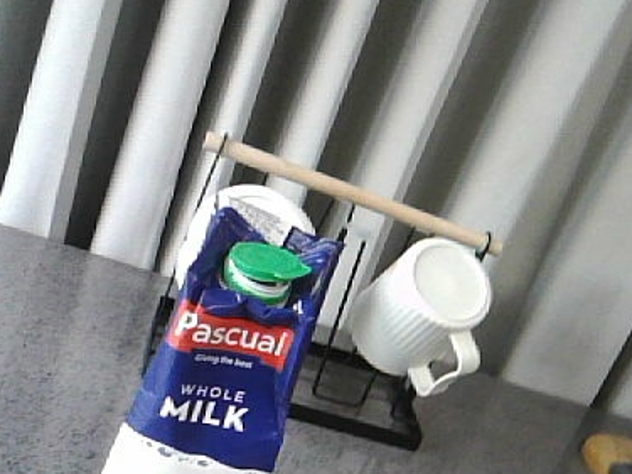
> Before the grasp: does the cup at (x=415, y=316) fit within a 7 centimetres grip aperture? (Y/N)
N.
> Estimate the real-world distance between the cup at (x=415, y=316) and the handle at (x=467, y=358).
About 4.9 centimetres.
